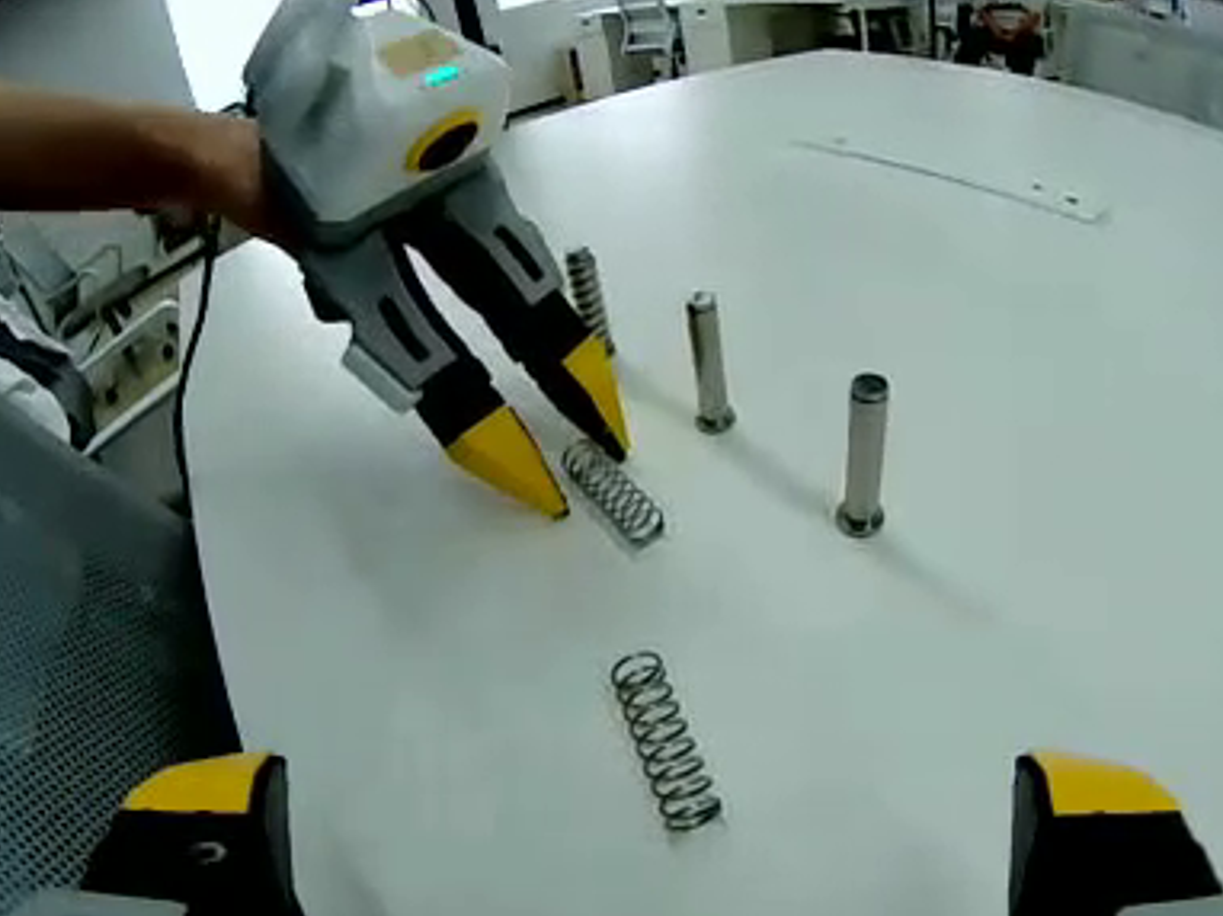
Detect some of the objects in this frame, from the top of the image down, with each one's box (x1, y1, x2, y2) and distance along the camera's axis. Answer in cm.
1. metal spring: [563, 247, 615, 356]; 30.5 cm
2. metal pin: [685, 291, 736, 436]; 27.2 cm
3. metal pin: [836, 375, 890, 538]; 21.9 cm
4. metal spring: [560, 439, 666, 548]; 23.8 cm
5. metal spring: [608, 650, 724, 833]; 15.8 cm

